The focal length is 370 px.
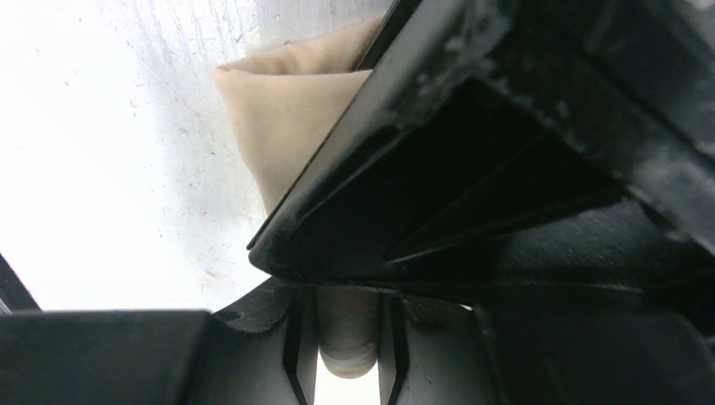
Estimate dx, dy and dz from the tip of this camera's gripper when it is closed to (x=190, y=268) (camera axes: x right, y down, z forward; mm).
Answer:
(-67, 10, 5)

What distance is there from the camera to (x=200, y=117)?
12.1 centimetres

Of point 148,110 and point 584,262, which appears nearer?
point 584,262

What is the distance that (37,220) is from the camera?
13.4 centimetres

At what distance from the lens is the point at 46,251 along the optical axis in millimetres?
141

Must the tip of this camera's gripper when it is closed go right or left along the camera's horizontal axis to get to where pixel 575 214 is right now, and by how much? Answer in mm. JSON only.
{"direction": "right", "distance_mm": 37}

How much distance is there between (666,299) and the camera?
0.064 meters

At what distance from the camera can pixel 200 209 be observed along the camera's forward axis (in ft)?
0.457

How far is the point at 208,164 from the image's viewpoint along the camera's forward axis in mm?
130

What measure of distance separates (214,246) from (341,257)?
0.311 ft

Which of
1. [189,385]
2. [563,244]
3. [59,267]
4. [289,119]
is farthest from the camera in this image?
[59,267]

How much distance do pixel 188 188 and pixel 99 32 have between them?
55 millimetres

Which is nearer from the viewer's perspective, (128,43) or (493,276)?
(493,276)

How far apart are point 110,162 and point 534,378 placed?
5.53 inches

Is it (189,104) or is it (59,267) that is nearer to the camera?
(189,104)

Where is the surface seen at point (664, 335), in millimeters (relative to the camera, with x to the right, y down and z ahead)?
(28, 12, 32)

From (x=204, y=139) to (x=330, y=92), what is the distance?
0.202 ft

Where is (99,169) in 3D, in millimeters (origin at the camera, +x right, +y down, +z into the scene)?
(-89, -11, 126)

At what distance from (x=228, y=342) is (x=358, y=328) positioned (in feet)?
0.239

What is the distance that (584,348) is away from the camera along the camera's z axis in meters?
0.031

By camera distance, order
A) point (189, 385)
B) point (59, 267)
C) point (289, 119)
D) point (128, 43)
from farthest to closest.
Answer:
point (59, 267) > point (128, 43) > point (289, 119) > point (189, 385)

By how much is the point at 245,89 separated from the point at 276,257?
0.041 metres

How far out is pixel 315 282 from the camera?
0.264 feet

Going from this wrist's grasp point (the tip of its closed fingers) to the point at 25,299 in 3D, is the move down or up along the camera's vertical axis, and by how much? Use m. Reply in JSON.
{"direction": "down", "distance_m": 0.024}

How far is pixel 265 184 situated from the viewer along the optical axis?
0.312 feet

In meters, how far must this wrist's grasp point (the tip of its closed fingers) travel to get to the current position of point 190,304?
0.078

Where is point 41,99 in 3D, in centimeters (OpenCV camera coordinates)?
(-9.7, -3.2, 11.2)
